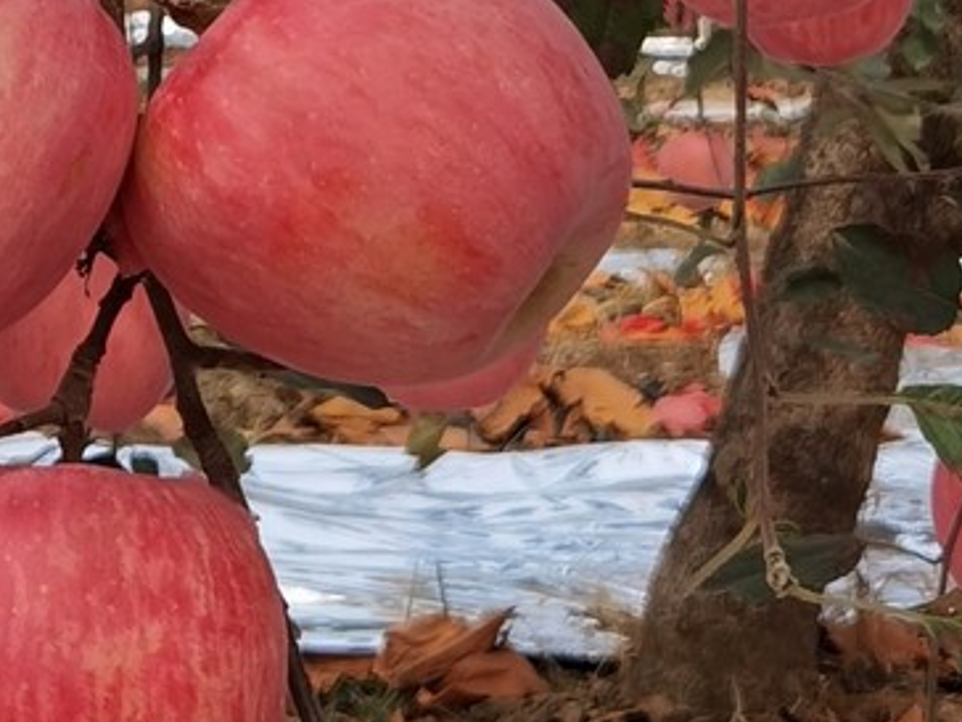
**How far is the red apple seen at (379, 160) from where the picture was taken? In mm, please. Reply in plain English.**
The camera sees the red apple seen at (379, 160) at a depth of 566 mm.

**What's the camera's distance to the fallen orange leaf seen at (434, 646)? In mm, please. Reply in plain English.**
Measured from the camera, the fallen orange leaf seen at (434, 646) is 1628 mm away.

